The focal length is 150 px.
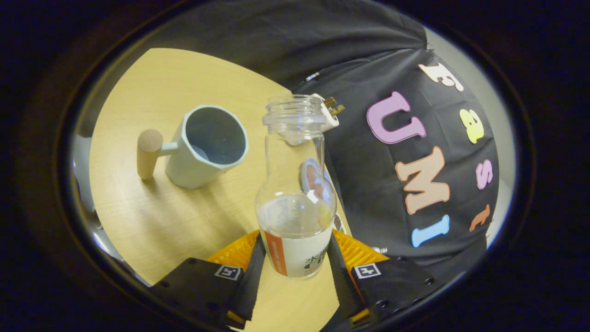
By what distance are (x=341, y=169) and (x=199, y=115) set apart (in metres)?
0.79

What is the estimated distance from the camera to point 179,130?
109mm

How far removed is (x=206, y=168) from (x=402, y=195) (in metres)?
0.85

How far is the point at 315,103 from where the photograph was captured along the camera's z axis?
8.6 cm

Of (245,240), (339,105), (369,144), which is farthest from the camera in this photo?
(369,144)

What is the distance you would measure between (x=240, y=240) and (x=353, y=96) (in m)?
0.93

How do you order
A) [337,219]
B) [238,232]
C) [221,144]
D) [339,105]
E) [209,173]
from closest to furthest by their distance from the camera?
[209,173]
[221,144]
[238,232]
[339,105]
[337,219]

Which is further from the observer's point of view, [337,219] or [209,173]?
[337,219]

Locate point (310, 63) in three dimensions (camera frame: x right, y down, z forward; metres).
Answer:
(0.073, -0.704, 0.638)

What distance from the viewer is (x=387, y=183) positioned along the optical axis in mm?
701

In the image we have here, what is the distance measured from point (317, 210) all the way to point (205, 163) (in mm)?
108

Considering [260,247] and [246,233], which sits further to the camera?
[246,233]

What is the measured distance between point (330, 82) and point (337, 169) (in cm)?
64.4

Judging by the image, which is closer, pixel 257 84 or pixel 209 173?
pixel 209 173

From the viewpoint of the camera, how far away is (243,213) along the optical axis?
9.96 inches

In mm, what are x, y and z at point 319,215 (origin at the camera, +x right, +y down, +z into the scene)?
(14, 33, 96)

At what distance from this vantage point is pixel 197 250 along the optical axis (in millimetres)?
147

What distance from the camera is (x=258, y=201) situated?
10.2 centimetres

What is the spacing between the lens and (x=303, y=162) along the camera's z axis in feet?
0.30

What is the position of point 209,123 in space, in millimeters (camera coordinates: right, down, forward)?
(-116, -74, 164)

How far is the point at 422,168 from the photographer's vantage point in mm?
587

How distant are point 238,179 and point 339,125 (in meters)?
0.71

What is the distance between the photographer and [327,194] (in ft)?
0.33
